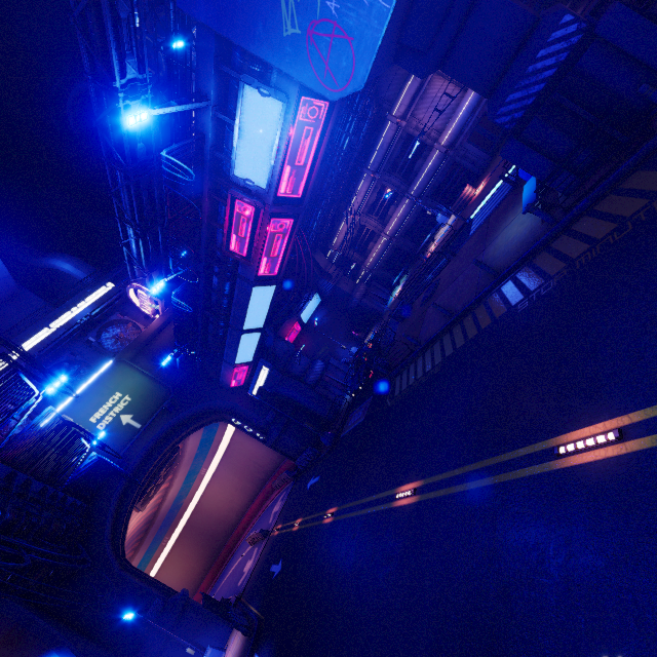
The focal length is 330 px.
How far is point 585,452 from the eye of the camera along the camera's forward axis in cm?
570

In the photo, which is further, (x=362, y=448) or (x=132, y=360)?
(x=132, y=360)

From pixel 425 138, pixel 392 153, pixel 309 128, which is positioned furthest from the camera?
pixel 392 153

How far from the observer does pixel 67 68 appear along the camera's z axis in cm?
5850

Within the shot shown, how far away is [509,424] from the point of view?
25.8ft

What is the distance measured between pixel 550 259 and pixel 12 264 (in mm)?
56897

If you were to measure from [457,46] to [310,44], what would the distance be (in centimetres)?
483

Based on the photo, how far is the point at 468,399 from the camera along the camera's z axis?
1023cm

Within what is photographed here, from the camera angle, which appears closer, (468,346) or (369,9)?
(369,9)

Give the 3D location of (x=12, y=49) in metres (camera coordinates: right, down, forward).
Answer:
(-42.82, -37.81, 44.56)

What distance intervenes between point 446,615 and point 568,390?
16.9 feet

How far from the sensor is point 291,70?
32.2 feet

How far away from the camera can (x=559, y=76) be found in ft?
31.8

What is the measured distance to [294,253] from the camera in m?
32.8

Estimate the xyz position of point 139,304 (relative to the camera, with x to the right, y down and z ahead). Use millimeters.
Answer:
(-18720, -2384, 32469)

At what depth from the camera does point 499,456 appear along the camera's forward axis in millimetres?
7605

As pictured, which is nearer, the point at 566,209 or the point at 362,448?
the point at 566,209

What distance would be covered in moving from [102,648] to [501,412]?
25581mm

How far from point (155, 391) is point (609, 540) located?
28710 mm

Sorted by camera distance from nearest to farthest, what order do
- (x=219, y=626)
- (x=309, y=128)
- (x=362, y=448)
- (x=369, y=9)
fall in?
(x=369, y=9), (x=309, y=128), (x=362, y=448), (x=219, y=626)

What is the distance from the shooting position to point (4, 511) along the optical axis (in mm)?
11711

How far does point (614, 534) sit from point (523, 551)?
1642 mm

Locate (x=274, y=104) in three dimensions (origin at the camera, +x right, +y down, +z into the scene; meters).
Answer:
(-1.75, -7.29, 10.67)
